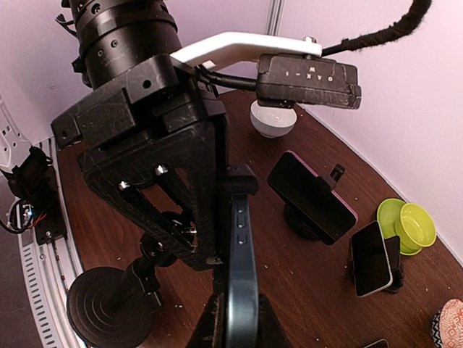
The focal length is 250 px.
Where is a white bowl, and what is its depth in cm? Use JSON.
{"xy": [273, 122], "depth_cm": 61.0}
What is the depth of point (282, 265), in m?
0.41
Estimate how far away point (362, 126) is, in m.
0.61
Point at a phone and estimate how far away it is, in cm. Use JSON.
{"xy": [372, 268], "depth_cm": 35.9}
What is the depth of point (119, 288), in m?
0.19
